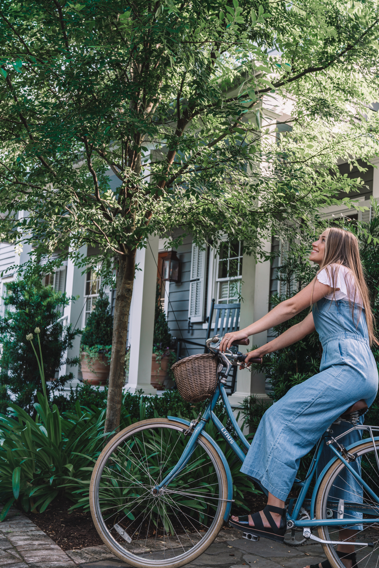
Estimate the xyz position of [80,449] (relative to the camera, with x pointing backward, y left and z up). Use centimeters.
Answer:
(-320, 75, -114)

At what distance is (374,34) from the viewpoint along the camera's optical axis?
3225 millimetres

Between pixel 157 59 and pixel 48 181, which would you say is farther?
pixel 48 181

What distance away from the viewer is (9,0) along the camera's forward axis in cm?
285

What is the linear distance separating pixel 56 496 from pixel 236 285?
109 inches

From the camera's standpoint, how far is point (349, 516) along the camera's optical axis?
2006mm

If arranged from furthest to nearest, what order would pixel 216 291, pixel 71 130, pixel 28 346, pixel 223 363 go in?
pixel 216 291 > pixel 28 346 > pixel 71 130 > pixel 223 363

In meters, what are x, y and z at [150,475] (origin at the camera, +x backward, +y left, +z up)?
(-2.34, 0.20, -0.96)

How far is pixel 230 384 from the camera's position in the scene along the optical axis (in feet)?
20.7

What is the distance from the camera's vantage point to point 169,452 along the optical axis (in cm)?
302

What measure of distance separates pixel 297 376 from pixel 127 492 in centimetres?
152

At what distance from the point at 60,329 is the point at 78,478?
340 centimetres

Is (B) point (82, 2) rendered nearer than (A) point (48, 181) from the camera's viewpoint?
Yes

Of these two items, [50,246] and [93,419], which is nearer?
[50,246]

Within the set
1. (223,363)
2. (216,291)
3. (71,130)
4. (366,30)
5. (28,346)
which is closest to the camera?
(223,363)

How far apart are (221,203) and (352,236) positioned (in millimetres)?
1262

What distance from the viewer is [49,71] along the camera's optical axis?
2697mm

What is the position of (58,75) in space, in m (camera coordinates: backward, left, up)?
(-2.81, 0.79, 1.26)

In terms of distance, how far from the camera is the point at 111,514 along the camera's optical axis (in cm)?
273

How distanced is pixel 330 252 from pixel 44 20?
227 centimetres

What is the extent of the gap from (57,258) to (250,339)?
1.97 m

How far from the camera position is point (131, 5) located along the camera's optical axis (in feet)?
8.70

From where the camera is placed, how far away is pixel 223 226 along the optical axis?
3867mm
